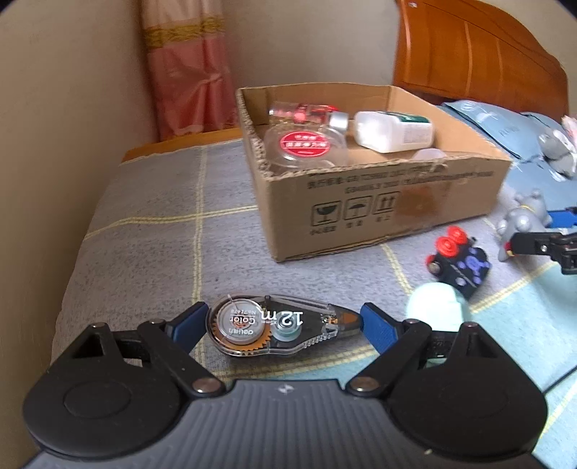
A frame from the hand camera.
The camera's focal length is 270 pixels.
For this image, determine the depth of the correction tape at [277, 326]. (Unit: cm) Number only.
13.1

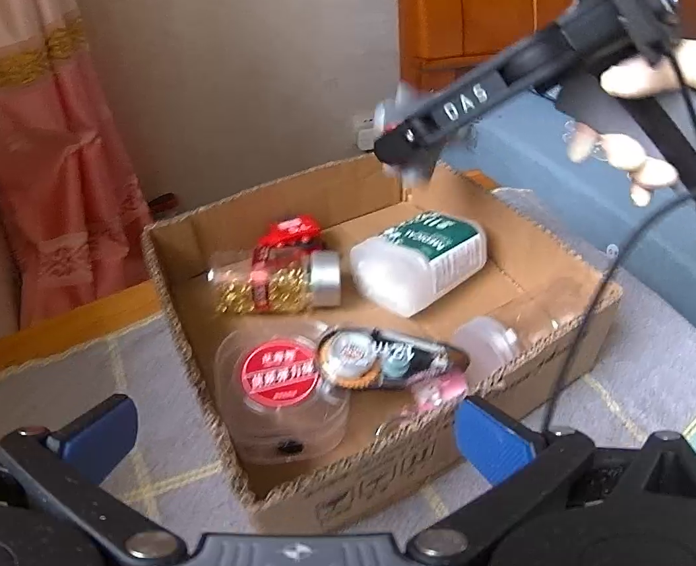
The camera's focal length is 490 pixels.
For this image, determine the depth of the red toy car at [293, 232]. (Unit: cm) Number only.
39.9

